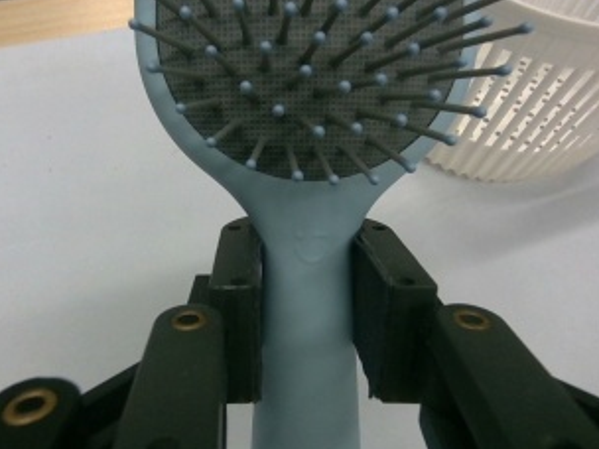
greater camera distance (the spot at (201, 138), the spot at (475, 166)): the spot at (475, 166)
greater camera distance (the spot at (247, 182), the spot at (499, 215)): the spot at (499, 215)
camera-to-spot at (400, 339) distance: 78 millimeters
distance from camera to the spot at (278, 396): 90 millimeters
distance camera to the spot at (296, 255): 91 millimeters
